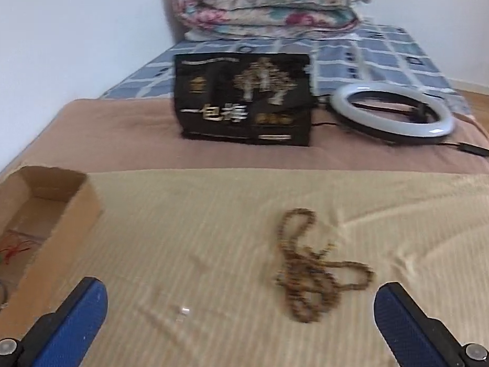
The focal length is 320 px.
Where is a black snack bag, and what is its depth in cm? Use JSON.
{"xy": [228, 97], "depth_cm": 51.8}
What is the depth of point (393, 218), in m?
0.371
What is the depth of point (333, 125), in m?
0.565
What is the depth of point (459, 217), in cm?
35.1
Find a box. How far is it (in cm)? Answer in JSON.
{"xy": [39, 213], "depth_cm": 43.5}
